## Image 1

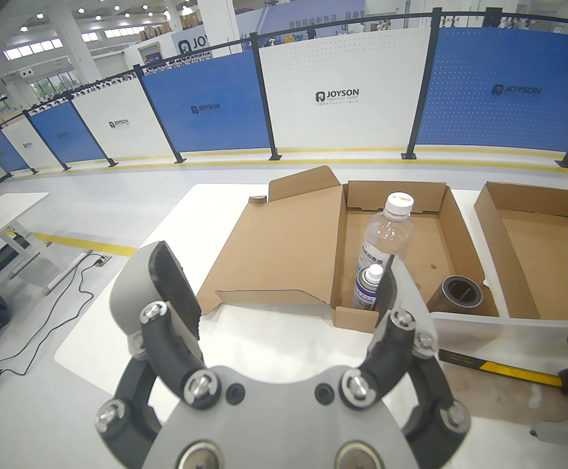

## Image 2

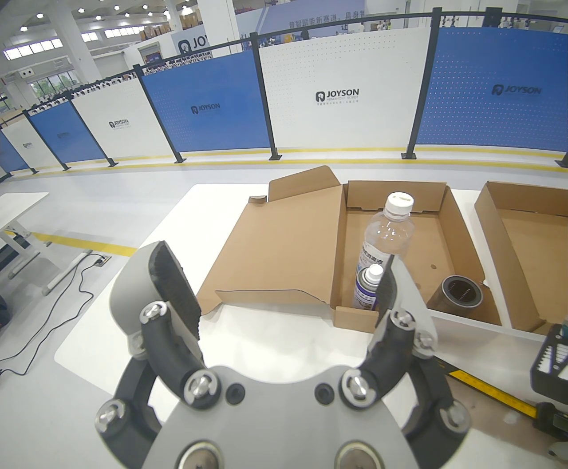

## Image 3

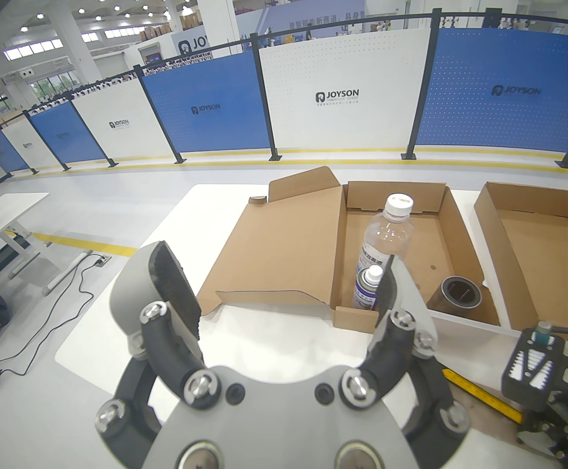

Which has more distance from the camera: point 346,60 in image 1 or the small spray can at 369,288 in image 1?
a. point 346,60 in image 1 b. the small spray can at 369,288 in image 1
a
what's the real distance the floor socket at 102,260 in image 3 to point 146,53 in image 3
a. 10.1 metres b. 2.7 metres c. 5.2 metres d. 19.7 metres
b
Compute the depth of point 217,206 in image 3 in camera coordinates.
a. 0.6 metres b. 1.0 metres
a
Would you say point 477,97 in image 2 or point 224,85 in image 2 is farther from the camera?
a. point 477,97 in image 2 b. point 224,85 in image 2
b
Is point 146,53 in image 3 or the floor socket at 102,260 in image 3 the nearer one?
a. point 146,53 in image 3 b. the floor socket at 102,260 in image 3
b
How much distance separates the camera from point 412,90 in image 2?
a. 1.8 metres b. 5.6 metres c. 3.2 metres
a
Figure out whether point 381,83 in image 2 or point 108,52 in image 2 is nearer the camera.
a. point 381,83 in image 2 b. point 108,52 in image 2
a
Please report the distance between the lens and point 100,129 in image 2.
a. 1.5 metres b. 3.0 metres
b
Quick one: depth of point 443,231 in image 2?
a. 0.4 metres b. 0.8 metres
a
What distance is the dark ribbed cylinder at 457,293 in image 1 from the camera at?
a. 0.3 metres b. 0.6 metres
a
